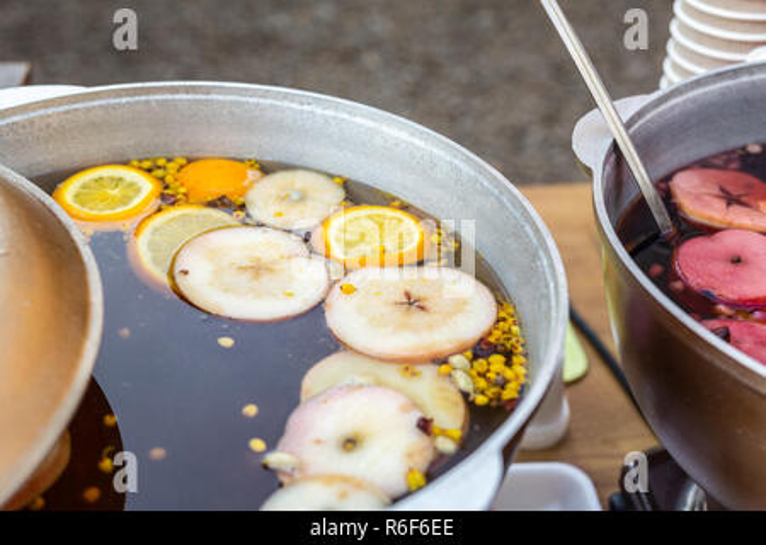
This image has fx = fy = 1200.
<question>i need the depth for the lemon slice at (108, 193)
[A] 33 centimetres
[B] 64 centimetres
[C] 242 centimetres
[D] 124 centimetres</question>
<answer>[B] 64 centimetres</answer>
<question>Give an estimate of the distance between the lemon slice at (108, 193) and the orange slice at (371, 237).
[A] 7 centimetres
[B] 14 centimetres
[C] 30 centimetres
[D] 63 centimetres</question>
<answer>[B] 14 centimetres</answer>
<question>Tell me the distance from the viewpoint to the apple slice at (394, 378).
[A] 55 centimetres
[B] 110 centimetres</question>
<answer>[A] 55 centimetres</answer>
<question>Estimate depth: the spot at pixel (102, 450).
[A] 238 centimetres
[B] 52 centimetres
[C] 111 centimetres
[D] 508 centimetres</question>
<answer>[B] 52 centimetres</answer>
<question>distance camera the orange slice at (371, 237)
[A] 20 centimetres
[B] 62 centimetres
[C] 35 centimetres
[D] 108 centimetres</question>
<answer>[B] 62 centimetres</answer>
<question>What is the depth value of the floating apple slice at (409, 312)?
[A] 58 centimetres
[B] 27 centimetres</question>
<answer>[A] 58 centimetres</answer>
